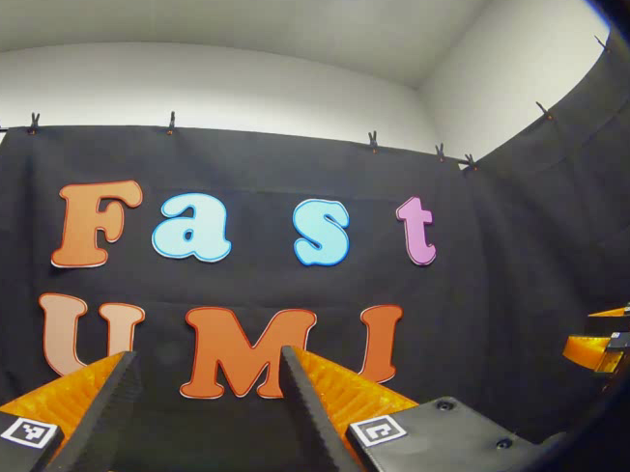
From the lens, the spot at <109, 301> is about 63.0cm away.
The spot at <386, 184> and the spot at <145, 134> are 81.0cm apart.
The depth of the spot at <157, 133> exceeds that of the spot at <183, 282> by 11.9cm.
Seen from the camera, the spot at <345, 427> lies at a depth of 8.7cm.
